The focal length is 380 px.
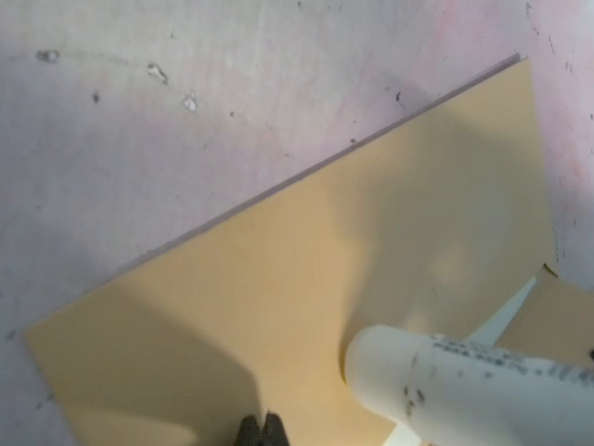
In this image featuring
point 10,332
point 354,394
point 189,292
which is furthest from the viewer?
point 354,394

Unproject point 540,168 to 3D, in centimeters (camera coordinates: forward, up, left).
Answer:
(20.6, 2.6, -12.1)

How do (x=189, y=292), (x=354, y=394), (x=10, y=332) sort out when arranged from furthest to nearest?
(x=354, y=394) > (x=189, y=292) > (x=10, y=332)

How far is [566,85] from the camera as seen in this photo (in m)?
0.229

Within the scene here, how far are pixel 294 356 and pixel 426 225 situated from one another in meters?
0.069

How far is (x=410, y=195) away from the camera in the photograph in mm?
137

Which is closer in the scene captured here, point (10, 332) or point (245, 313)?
point (10, 332)

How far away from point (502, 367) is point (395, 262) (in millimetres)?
48

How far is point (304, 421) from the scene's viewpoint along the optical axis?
11.1 centimetres

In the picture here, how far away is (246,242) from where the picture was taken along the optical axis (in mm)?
95

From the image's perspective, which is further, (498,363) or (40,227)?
(498,363)

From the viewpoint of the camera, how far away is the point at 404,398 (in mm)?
99

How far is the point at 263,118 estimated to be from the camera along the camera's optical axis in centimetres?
9.8

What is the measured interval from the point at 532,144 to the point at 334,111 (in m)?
0.134

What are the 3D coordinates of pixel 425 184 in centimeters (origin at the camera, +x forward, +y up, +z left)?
(14.2, 1.3, -4.5)

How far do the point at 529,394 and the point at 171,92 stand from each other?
0.095m

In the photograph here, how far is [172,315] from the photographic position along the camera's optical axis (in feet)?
0.276

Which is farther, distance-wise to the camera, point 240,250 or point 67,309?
point 240,250

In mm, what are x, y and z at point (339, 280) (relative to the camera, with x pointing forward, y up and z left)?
(117, -16, -12)

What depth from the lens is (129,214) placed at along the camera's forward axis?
0.077 metres

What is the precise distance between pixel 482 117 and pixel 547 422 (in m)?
0.122

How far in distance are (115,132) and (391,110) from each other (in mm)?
91

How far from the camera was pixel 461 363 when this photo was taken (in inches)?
3.72
